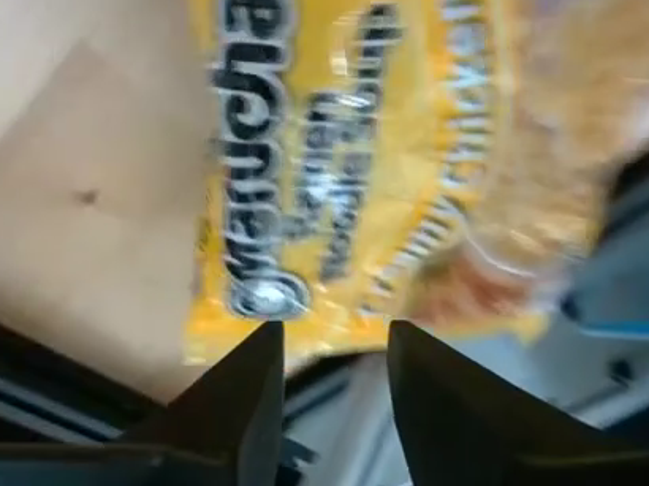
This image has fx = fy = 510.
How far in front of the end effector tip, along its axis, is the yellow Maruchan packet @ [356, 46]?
Still 8 mm.
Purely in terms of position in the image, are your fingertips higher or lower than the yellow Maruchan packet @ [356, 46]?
The fingertips are lower in the image.
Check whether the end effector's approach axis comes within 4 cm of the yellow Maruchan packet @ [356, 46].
no
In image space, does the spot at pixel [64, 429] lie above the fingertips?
No.
